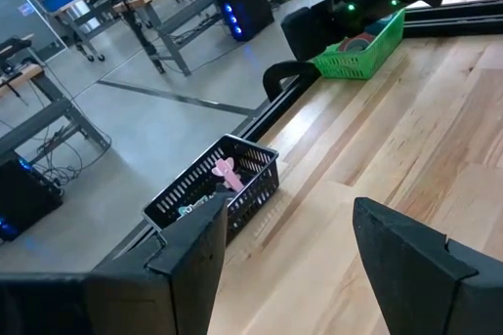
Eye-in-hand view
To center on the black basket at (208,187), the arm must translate left.
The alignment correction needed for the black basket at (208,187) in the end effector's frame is 9 cm left and 12 cm down.
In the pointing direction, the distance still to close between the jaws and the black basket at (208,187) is 30 cm.
